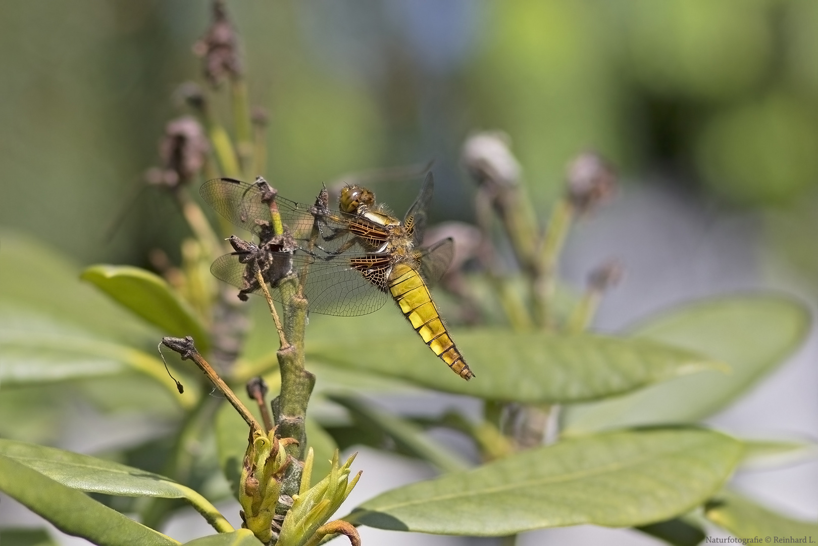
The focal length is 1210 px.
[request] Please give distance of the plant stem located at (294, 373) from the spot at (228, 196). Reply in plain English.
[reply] approx 4.8 cm
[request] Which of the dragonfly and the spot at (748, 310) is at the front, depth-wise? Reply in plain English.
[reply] the dragonfly
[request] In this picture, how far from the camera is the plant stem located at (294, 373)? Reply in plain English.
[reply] The camera is 20.4 cm from the plant stem located at (294, 373).
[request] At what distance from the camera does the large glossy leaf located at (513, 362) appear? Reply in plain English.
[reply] Depth: 25.9 cm.
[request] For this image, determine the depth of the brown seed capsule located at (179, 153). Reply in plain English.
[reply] 27.0 cm or so.
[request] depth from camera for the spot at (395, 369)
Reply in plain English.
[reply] About 26.1 cm.
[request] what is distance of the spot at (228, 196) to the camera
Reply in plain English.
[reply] Depth: 23.7 cm.
